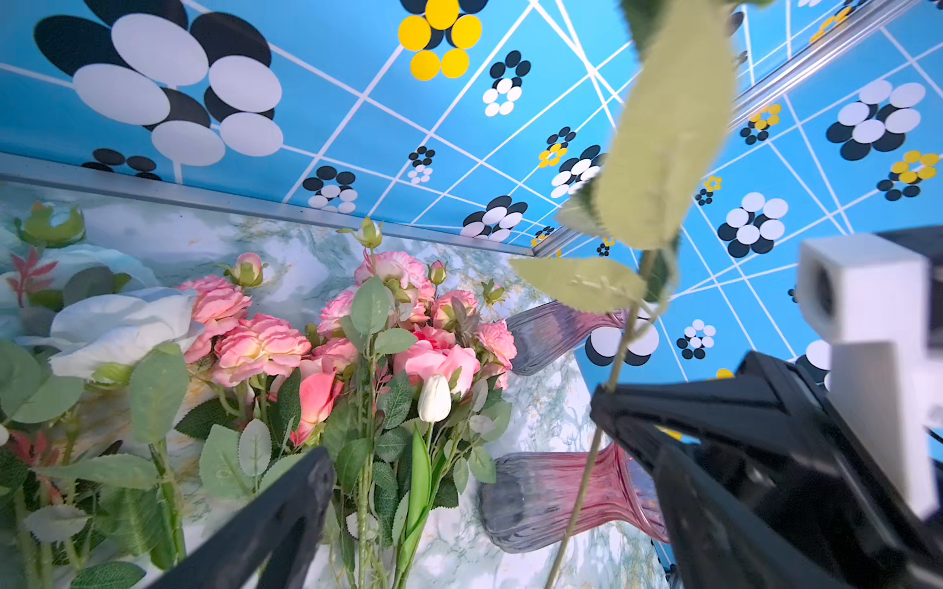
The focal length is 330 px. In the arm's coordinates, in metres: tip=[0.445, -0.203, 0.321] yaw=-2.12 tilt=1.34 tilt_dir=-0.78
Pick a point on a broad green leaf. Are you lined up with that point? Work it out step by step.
Broad green leaf: at (158, 383)
Where the gripper would land if it went straight down: (216, 562)
Gap right in the image ~ -0.091 m
Gap up in the image ~ 0.076 m
Image right, in the arm's axes = (cos(yaw), sin(yaw)) = (cos(-2.12), sin(-2.12)) = (-0.522, -0.853)
Image up, in the arm's axes = (-sin(yaw), cos(yaw)) = (0.853, -0.522)
Move = gap right * image right + gap up * image up = -0.091 * (-0.522, -0.853) + 0.076 * (0.853, -0.522) = (0.112, 0.038) m
Target = tip + move = (0.445, -0.203) + (0.112, 0.038) = (0.557, -0.165) m
Distance to move = sqrt(0.112**2 + 0.038**2) = 0.118 m
Lined up (within 0.02 m)? 0.118 >= 0.02, so no
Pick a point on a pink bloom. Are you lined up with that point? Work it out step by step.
Pink bloom: at (263, 346)
Where the gripper would land if it went straight down: (216, 562)
Gap right in the image ~ -0.045 m, ignoring height (the point only appears right of the landing spot because of the viewpoint)
Gap up in the image ~ 0.129 m
Image right, in the arm's axes = (cos(yaw), sin(yaw)) = (cos(-2.12), sin(-2.12)) = (-0.522, -0.853)
Image up, in the arm's axes = (-sin(yaw), cos(yaw)) = (0.853, -0.522)
Move = gap right * image right + gap up * image up = -0.045 * (-0.522, -0.853) + 0.129 * (0.853, -0.522) = (0.134, -0.029) m
Target = tip + move = (0.445, -0.203) + (0.134, -0.029) = (0.579, -0.232) m
Distance to move = sqrt(0.134**2 + (-0.029)**2) = 0.137 m
Lined up (within 0.02 m)? 0.137 >= 0.02, so no
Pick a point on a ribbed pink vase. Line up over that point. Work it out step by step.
Ribbed pink vase: at (528, 501)
Where the gripper would land if it went straight down: (216, 562)
Gap right in the image ~ 0.266 m
Gap up in the image ~ 0.061 m
Image right, in the arm's axes = (cos(yaw), sin(yaw)) = (cos(-2.12), sin(-2.12)) = (-0.522, -0.853)
Image up, in the arm's axes = (-sin(yaw), cos(yaw)) = (0.853, -0.522)
Move = gap right * image right + gap up * image up = 0.266 * (-0.522, -0.853) + 0.061 * (0.853, -0.522) = (-0.087, -0.259) m
Target = tip + move = (0.445, -0.203) + (-0.087, -0.259) = (0.358, -0.462) m
Distance to move = sqrt((-0.087)**2 + (-0.259)**2) = 0.273 m
Lined up before the move (within 0.02 m)? 0.273 >= 0.02, so no
